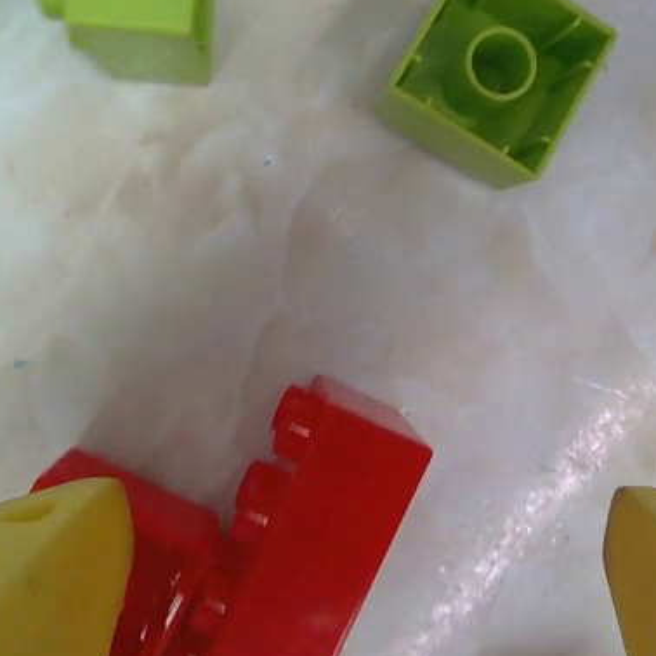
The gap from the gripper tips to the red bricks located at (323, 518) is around 0.02 meters.
